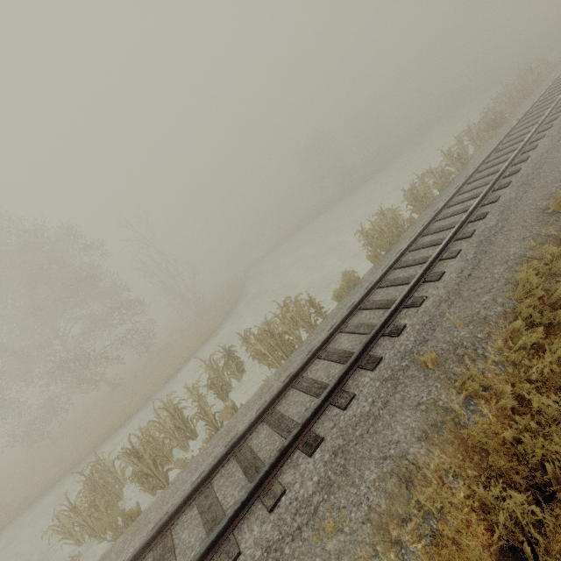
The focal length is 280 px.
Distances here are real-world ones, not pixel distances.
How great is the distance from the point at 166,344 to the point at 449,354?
2770 cm

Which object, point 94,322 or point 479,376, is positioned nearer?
point 479,376

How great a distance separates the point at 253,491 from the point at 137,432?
12.0m

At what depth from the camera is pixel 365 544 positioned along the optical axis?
3418 millimetres

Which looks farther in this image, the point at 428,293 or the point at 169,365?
the point at 169,365

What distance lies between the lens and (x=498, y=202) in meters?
8.42

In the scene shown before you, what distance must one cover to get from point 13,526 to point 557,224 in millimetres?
24229

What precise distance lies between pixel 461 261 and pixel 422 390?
12.8 ft

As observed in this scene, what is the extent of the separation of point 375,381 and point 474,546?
2.47m

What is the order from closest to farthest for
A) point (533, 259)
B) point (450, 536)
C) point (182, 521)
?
point (450, 536)
point (182, 521)
point (533, 259)

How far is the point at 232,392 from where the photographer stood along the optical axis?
35.8 ft

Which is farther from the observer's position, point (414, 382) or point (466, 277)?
point (466, 277)

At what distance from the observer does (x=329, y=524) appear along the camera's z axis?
12.1ft

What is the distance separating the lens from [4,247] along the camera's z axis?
20.0 m

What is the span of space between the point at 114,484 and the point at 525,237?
1377 cm

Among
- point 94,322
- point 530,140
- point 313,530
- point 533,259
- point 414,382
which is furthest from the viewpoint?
point 94,322

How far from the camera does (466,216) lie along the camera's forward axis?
848 cm

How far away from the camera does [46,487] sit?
49.5 feet

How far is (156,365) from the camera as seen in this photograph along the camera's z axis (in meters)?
23.0

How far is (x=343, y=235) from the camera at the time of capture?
23531mm

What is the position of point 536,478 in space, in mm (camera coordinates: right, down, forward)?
(2783, 2153, 3055)
